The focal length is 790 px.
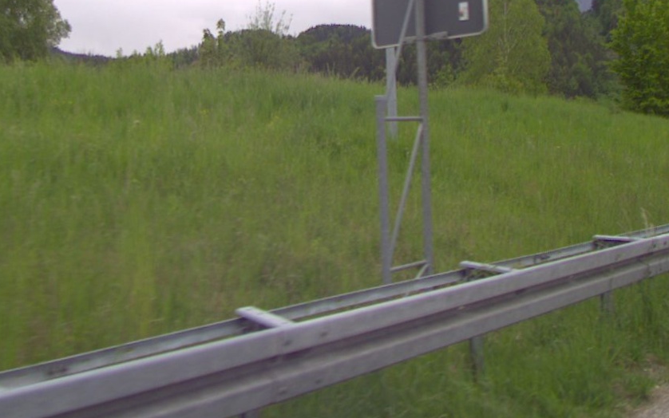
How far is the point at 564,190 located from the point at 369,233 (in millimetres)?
5361

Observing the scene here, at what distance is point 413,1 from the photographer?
5.85m

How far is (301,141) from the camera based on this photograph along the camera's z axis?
1043 cm

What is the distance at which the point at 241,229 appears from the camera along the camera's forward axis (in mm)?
6400

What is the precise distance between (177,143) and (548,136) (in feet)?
40.3

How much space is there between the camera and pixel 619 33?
3656 centimetres

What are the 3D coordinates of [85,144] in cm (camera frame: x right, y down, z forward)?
(-268, -65, 829)

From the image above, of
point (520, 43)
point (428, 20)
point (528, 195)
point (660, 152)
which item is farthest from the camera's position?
point (520, 43)

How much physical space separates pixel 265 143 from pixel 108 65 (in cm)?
779

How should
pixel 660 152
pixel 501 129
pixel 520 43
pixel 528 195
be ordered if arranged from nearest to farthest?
pixel 528 195
pixel 501 129
pixel 660 152
pixel 520 43

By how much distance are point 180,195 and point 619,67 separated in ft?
110

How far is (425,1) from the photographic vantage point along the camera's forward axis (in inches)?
224

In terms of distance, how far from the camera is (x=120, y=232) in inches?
222

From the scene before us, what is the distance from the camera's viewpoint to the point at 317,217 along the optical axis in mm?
6776

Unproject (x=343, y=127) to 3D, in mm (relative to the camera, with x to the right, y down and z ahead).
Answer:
(115, -1126, 11375)

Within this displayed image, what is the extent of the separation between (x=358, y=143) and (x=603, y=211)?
3129 mm

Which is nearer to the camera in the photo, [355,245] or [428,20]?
[428,20]

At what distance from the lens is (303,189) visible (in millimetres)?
8273

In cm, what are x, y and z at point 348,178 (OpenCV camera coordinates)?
(15, -36, 966)

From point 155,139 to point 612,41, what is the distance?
31.7 metres

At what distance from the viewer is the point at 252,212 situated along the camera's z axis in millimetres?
7137

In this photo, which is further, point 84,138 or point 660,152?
point 660,152

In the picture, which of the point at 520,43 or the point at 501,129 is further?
the point at 520,43
